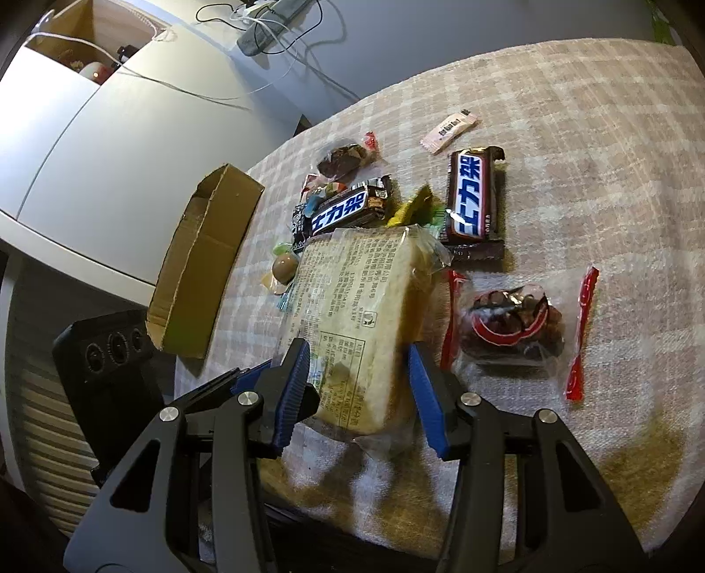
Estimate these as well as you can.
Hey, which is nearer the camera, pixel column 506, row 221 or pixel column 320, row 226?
Pixel column 506, row 221

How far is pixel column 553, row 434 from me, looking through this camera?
Roughly 5.2 cm

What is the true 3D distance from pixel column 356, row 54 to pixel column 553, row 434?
Roughly 76.4 cm

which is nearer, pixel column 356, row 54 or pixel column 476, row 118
Pixel column 476, row 118

